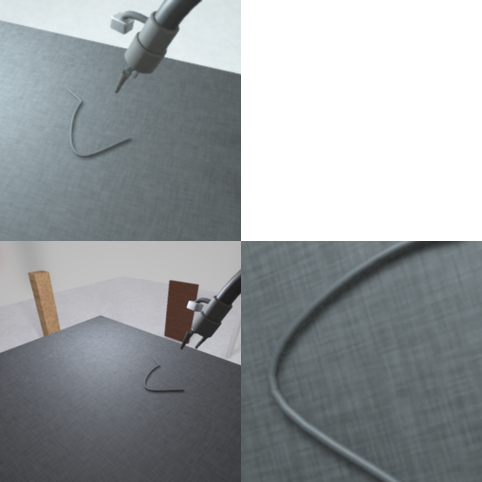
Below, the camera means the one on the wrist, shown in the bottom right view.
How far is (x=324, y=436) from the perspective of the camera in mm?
264

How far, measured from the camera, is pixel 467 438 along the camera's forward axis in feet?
0.77

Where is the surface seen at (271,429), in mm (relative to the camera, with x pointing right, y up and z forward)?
(-57, -43, 286)

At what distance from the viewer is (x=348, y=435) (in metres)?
0.27

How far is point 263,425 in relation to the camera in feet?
0.95

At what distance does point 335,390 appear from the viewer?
10.60 inches

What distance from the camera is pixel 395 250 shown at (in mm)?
251

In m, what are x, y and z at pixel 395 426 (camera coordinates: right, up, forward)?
(0.020, -0.039, 0.253)

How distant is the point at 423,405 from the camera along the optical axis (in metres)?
0.25

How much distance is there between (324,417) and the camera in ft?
0.89

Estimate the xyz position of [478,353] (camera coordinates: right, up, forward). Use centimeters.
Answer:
(6.5, 0.5, 23.5)

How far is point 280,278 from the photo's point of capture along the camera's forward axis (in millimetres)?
288
